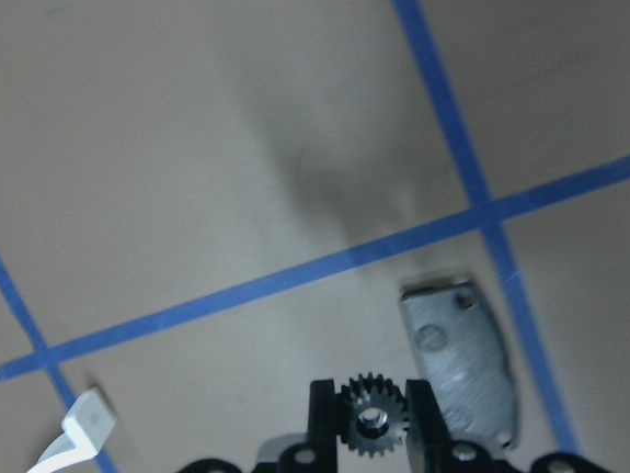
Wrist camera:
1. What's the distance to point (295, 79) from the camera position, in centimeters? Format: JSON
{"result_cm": 22.3}
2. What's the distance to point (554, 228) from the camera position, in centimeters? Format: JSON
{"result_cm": 22.3}
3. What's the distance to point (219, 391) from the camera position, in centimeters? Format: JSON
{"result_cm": 26.9}
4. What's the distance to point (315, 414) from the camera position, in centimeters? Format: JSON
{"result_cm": 13.2}
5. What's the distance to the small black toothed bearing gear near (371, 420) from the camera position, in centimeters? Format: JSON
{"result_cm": 13.7}
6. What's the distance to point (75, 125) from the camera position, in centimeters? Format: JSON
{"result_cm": 24.3}
